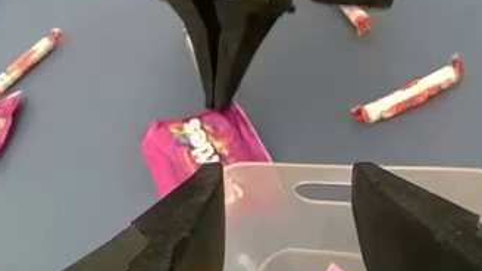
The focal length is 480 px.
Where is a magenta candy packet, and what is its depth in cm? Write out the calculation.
Pixel: (213, 136)
Opposite edges: (147, 162), (253, 128)
Size in pixels = √((253 − 147)² + (162 − 128)²) = 111 px
True size ≈ 7.5 cm
Depth = focal length × true size ÷ size in pixels = 480 × 7.5 ÷ 111 = 32.4 cm
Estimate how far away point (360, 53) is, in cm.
34.7
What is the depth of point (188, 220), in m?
0.075
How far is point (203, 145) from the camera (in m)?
0.304
